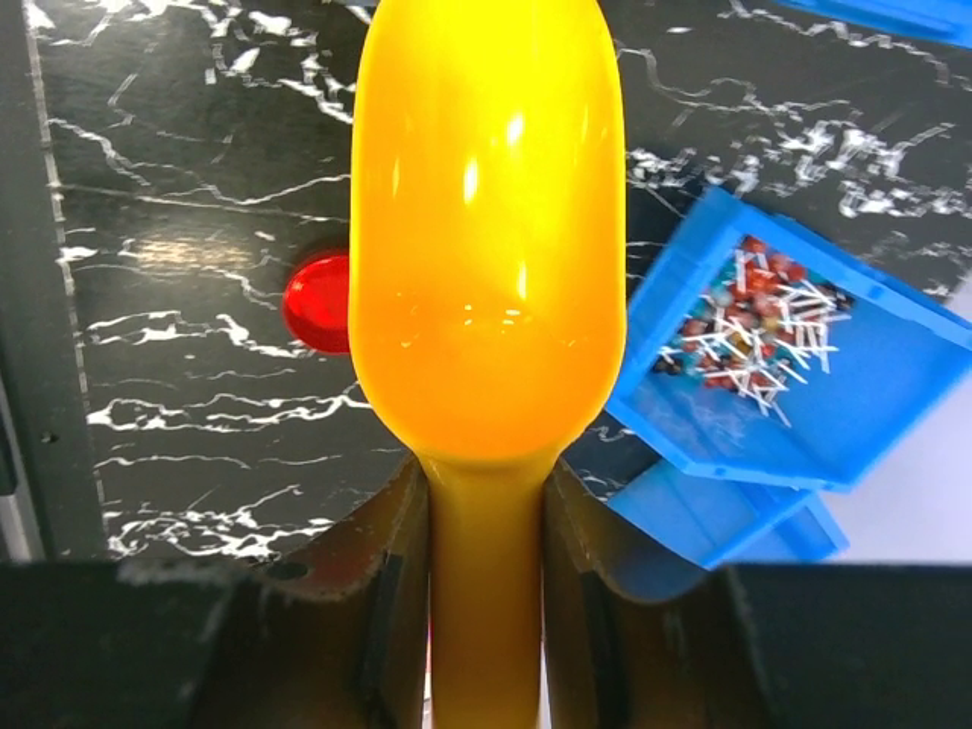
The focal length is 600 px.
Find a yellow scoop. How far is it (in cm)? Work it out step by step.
Position in the image: (488, 155)
Opposite edges: (354, 364), (618, 364)
Apparent size = 618 − 354 = 264 px
True size ≈ 5.3 cm
Depth = focal length × true size ÷ apparent size = 600 × 5.3 ÷ 264 = 12.0 cm
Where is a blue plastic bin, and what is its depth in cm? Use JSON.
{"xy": [905, 348], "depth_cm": 45.1}
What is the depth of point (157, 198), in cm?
28.1
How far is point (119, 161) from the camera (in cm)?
26.7
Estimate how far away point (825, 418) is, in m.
0.492
